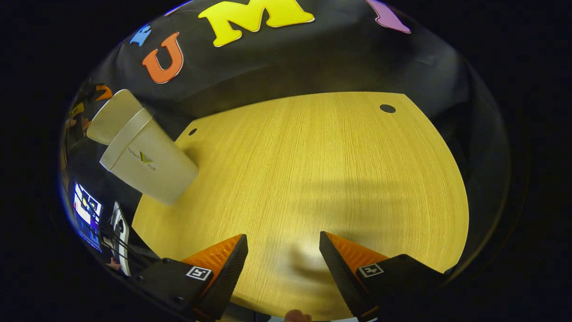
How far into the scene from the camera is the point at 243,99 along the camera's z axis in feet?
1.819

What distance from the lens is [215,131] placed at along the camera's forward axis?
1.723ft

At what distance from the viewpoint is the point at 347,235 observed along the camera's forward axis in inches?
7.54

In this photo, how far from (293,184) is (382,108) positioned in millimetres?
371

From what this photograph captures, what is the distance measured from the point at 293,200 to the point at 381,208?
0.156 meters

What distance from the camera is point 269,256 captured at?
0.200 metres

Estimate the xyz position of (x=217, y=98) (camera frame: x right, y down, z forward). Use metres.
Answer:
(-0.286, -0.308, 0.544)

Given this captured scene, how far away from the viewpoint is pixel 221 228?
0.256 metres

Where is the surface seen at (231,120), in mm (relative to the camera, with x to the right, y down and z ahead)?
(-208, -178, 537)

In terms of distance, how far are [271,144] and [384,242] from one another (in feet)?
1.115

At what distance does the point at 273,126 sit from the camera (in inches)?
16.71

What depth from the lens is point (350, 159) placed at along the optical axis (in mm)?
281

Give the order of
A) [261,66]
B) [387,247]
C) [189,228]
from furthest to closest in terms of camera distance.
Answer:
1. [261,66]
2. [189,228]
3. [387,247]

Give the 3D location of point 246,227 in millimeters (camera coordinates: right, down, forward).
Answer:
(-72, 138, 245)

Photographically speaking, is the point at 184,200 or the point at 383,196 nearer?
the point at 383,196

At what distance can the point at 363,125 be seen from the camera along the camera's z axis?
0.335 metres

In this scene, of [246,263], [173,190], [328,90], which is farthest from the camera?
[328,90]

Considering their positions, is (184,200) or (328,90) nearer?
(184,200)

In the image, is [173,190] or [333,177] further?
[173,190]

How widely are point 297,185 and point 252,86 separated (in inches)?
17.81

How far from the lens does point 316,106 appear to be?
44.0 cm

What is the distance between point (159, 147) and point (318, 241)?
0.402 m

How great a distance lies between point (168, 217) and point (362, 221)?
48.6cm
